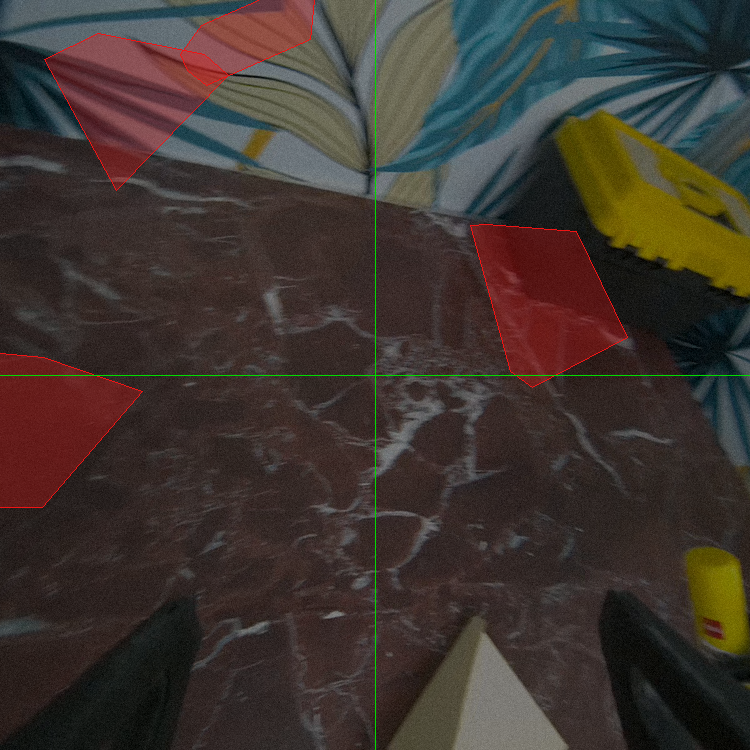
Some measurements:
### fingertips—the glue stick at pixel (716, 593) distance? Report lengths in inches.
About 9 inches.

